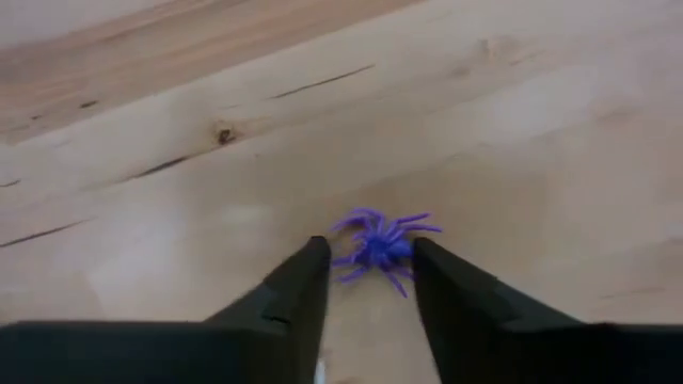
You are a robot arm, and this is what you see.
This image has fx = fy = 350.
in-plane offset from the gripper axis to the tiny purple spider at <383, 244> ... Right by 0.2 cm; up by 0.6 cm.
